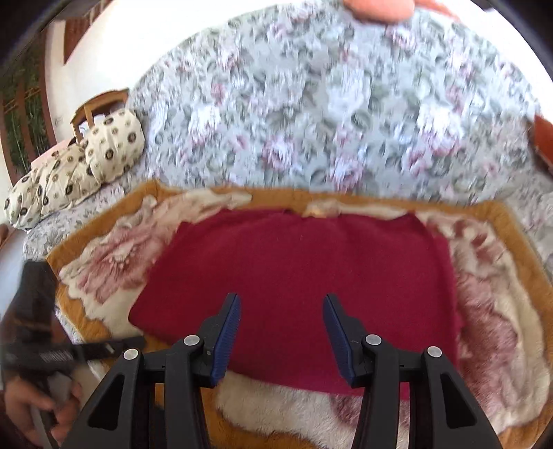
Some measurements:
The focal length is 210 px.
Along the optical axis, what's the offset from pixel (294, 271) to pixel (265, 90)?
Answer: 6.8 inches.
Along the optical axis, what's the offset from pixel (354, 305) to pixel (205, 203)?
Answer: 10.3 inches.
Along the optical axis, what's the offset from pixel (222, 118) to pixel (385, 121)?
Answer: -5.1 inches.
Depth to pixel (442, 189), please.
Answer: 13.5 inches.
